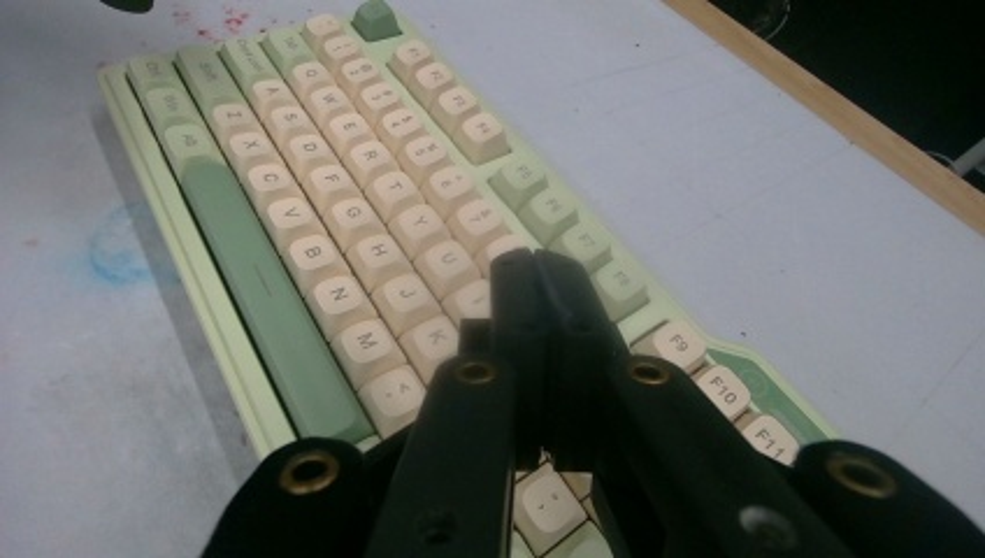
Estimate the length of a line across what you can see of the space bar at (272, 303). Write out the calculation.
Real size: about 1.8 cm
Endpoints: (242, 320), (297, 291)
Size in the image = sqrt((297 - 242)^2 + (320 - 291)^2) = 62 px
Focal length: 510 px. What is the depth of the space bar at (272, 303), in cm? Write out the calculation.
Distance from the camera = focal length * real size / size in the image = 510 * 1.8 / 62 = 14.8 cm
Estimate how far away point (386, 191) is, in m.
0.186
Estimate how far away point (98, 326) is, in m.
0.169
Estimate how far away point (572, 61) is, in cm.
32.6
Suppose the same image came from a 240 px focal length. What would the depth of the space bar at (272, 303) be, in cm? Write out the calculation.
Distance from the camera = focal length * real size / size in the image = 240 * 1.8 / 62 = 7.0 cm
